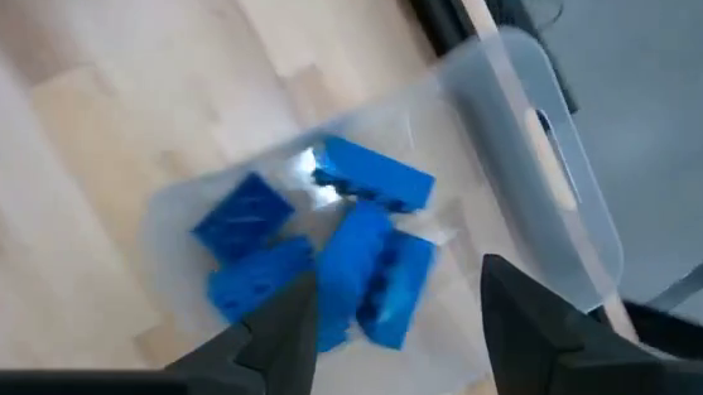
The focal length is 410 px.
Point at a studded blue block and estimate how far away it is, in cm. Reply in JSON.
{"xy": [248, 280], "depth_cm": 20.3}
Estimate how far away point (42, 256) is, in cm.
22.6
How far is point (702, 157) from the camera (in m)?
1.012
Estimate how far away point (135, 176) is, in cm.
23.1
